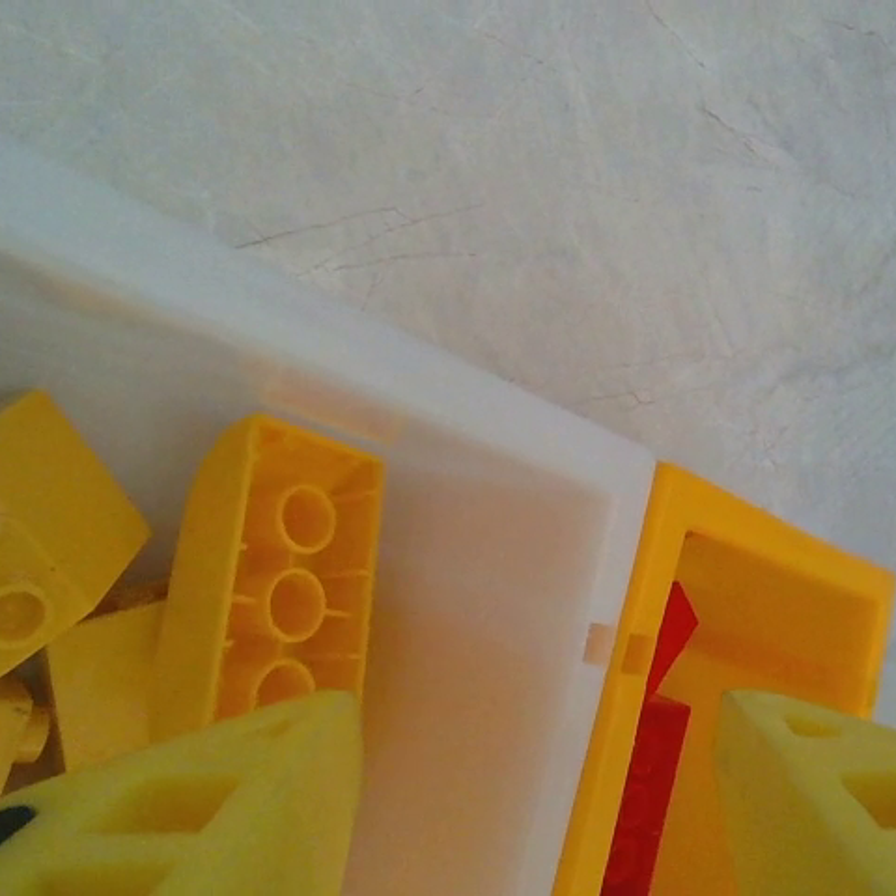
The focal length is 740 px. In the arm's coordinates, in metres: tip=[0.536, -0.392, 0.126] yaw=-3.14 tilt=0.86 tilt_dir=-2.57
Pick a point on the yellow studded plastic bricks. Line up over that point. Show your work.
Yellow studded plastic bricks: pixel (30, 504)
Spot straight below the gripper: (312, 635)
Error right in the image ~ -0.042 m
Error up in the image ~ 0.027 m
Image right, in the arm's axes = (cos(yaw), sin(yaw)) = (cos(-3.14), sin(-3.14)) = (-1.000, -0.002)
Image up, in the arm's axes = (-sin(yaw), cos(yaw)) = (0.002, -1.000)
Move = error right * image right + error up * image up = -0.042 * (-1.000, -0.002) + 0.027 * (0.002, -1.000) = (0.042, -0.027) m
Goal = tip + move = (0.536, -0.392) + (0.042, -0.027) = (0.578, -0.419) m
Length of the move = sqrt(0.042**2 + (-0.027)**2) = 0.050 m
Lined up before the move (within 0.02 m)? 0.050 >= 0.02, so no
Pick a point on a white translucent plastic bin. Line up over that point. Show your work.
White translucent plastic bin: pixel (506, 635)
Spot straight below the gripper: (312, 635)
Error right in the image ~ 0.023 m
Error up in the image ~ 0.001 m
Image right, in the arm's axes = (cos(yaw), sin(yaw)) = (cos(-3.14), sin(-3.14)) = (-1.000, -0.002)
Image up, in the arm's axes = (-sin(yaw), cos(yaw)) = (0.002, -1.000)
Move = error right * image right + error up * image up = 0.023 * (-1.000, -0.002) + 0.001 * (0.002, -1.000) = (-0.023, -0.001) m
Goal = tip + move = (0.536, -0.392) + (-0.023, -0.001) = (0.513, -0.393) m
Length of the move = sqrt((-0.023)**2 + (-0.001)**2) = 0.023 m
Lined up before the move (within 0.02 m)? 0.023 >= 0.02, so no
